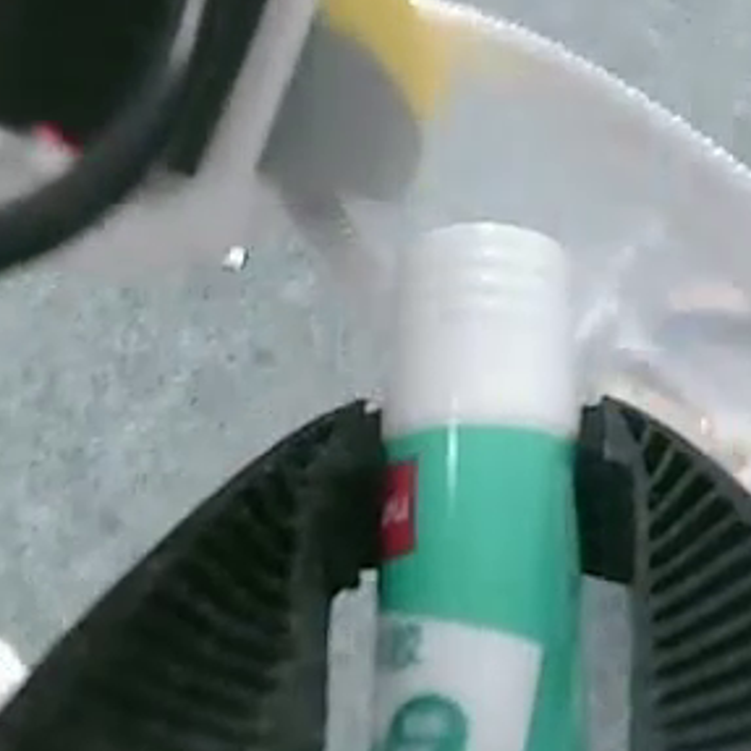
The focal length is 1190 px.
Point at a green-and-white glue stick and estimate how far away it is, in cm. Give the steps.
Location: (480, 579)
Edge pixels: (383, 549), (576, 549)
Span in the image = 576 - 383 = 193 px
Physical span ≈ 2.1 cm
Distance = focal length * physical span / span in the image = 1190 * 2.1 / 193 = 12.9 cm
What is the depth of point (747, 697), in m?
0.09
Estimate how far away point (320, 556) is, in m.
0.11
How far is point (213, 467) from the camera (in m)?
0.33
